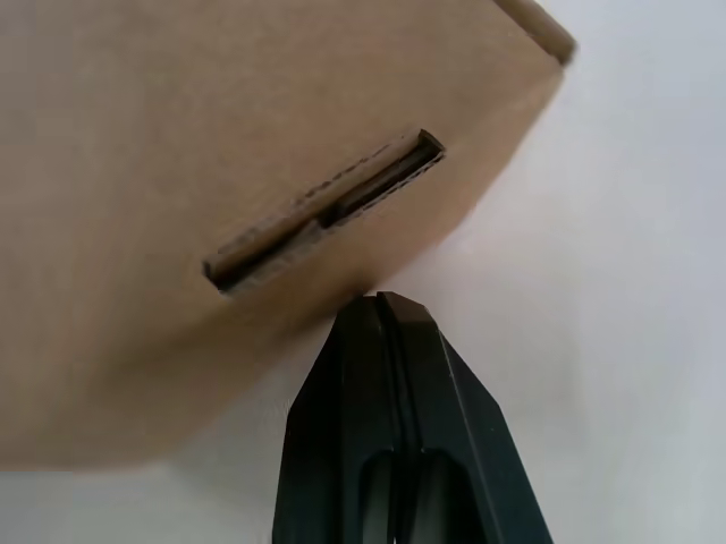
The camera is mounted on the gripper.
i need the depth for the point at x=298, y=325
Depth: 81mm.
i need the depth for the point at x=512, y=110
Depth: 68mm.
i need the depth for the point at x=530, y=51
Depth: 69mm.
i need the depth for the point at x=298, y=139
Depth: 60mm.
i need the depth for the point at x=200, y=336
Depth: 62mm.
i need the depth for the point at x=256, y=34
Depth: 63mm.
